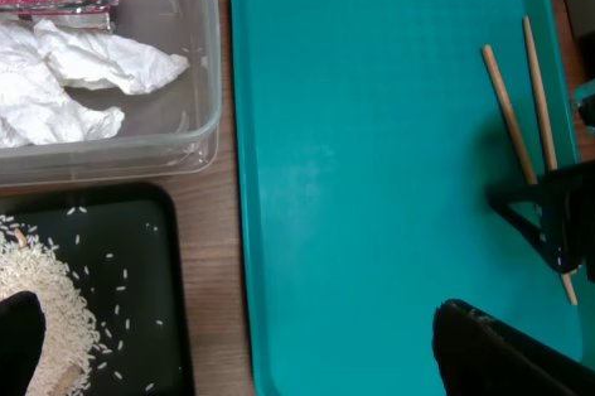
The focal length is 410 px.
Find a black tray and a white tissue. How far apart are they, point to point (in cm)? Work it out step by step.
Black tray: pixel (126, 227), depth ≈ 32.3 cm
White tissue: pixel (95, 59), depth ≈ 29.8 cm
Offset across the image ≈ 12.7 cm
Depth offset = 32.3 − 29.8 = 2.5 cm
Distance = √(offset across the image² + depth offset²) = √(12.7² + 2.5²) = 12.9 cm
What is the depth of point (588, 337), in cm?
34.5
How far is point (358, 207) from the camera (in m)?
0.347
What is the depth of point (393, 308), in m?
0.335
